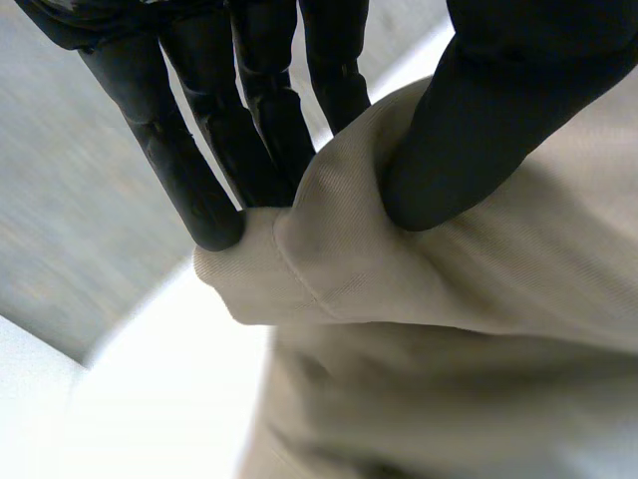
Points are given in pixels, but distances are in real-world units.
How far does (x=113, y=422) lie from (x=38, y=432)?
96mm

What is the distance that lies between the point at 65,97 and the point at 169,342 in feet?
1.218

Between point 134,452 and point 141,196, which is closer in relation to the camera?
point 134,452

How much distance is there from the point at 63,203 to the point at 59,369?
0.804 feet

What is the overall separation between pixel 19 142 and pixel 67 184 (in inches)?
3.02

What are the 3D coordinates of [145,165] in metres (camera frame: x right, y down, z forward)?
(-0.270, -0.120, 0.601)

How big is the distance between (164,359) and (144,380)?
33 mm

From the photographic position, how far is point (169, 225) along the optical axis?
63.8cm

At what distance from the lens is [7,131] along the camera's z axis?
20.72 inches

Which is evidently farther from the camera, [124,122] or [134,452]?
[124,122]

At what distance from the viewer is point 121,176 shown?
0.593 metres

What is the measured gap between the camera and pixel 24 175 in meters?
0.545

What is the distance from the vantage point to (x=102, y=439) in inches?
16.78

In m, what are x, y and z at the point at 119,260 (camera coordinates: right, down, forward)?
(-0.321, 0.029, 0.622)

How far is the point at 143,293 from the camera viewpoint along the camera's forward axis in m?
0.647

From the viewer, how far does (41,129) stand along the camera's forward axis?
540mm

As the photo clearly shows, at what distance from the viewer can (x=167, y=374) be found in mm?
450

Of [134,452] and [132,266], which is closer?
[134,452]

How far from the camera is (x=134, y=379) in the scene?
1.593 ft

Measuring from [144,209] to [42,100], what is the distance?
0.639 ft

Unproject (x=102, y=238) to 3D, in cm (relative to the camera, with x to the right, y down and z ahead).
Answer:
(-33.8, -0.7, 60.4)
